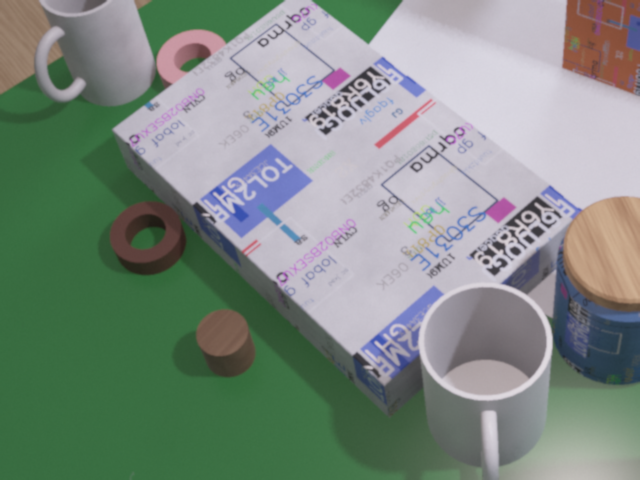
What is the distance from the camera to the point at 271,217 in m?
0.934

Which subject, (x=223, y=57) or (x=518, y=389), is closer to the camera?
(x=518, y=389)

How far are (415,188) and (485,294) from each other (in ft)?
0.432

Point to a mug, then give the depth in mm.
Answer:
(96,51), 1018 mm

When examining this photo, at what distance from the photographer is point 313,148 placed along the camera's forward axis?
96.2 centimetres

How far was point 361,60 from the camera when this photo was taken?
100.2 centimetres

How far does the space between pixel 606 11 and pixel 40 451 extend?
0.525 meters

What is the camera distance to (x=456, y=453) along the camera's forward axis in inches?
34.07

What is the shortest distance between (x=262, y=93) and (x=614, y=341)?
1.109 feet

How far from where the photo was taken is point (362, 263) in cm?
90.4

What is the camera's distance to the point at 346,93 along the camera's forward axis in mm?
987

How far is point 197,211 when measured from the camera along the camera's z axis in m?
0.948

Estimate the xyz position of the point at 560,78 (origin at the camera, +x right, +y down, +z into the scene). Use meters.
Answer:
(0.194, -0.130, 1.037)

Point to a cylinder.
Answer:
(226, 343)

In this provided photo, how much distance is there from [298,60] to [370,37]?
0.327 feet

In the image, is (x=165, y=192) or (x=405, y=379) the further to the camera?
(x=165, y=192)

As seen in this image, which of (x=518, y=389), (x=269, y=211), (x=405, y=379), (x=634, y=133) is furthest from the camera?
(x=634, y=133)

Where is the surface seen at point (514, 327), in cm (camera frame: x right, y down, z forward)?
(12.9, 5.8, 85.4)

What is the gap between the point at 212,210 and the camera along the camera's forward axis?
3.094 ft
